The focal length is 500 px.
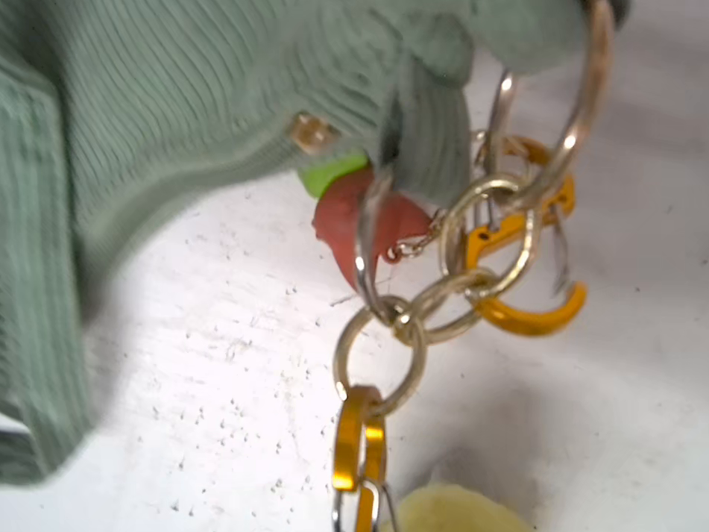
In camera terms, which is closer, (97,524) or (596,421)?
(596,421)

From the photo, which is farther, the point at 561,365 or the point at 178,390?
the point at 178,390

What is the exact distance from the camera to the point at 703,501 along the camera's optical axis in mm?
156

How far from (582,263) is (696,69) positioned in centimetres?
5.6

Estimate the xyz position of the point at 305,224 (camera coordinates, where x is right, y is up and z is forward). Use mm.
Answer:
(-15, 12, 158)

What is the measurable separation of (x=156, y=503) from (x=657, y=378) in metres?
0.179

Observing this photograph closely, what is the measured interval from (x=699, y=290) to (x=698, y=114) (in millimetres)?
46

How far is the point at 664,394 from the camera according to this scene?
0.152 m

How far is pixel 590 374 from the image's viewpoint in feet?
0.507

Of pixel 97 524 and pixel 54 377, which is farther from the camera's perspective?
pixel 97 524

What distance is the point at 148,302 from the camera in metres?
0.171

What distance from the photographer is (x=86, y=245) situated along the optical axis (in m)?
0.156

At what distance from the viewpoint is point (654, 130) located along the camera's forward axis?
5.58 inches

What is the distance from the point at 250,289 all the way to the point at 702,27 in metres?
0.145

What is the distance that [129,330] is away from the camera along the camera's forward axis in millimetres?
174

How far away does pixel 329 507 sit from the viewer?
176 millimetres

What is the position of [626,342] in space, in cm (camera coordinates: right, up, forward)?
(8.3, -2.2, 15.2)

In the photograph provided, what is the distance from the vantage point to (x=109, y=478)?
0.188 metres

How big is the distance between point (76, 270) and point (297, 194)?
0.075 metres

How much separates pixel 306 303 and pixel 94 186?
0.230 ft

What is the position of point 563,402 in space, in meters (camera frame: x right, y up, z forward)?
(0.066, -0.040, 0.157)
